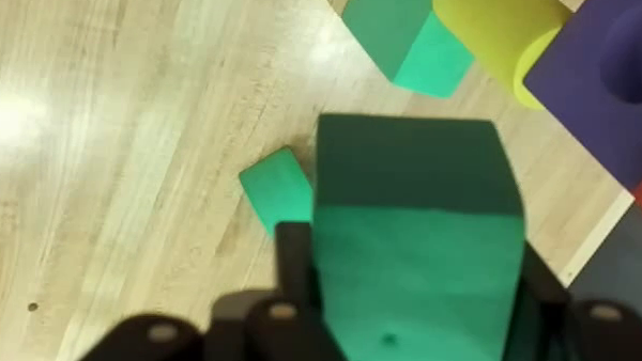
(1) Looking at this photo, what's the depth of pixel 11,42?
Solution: 390 millimeters
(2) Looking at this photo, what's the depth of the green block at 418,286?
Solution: 148 millimeters
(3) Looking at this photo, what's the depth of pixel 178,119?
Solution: 448 millimeters
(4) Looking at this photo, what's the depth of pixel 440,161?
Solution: 158 millimeters
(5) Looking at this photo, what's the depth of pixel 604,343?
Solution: 123 millimeters
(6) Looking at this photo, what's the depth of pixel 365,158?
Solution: 158 millimeters
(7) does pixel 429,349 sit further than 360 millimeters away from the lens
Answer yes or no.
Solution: no
